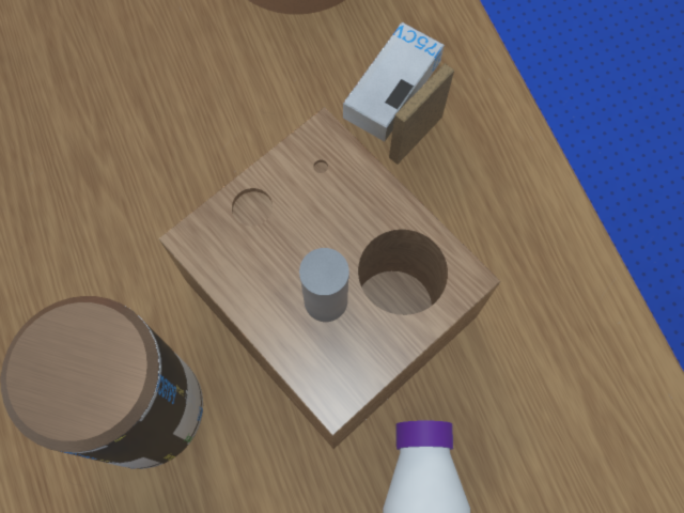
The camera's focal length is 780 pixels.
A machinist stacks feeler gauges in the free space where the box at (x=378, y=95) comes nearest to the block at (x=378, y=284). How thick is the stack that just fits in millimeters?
33
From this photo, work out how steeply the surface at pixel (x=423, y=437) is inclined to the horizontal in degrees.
7
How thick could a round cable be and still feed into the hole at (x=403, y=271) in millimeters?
45
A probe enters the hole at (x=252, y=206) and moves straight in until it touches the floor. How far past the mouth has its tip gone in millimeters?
5
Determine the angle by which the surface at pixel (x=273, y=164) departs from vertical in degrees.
90
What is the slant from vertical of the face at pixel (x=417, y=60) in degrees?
90
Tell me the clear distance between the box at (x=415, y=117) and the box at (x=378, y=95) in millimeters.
9
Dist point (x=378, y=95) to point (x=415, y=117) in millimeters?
45
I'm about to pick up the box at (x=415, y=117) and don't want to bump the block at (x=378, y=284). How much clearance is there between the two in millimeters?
32
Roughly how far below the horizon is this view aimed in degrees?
71
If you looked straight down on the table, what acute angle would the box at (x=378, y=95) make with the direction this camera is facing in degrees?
32
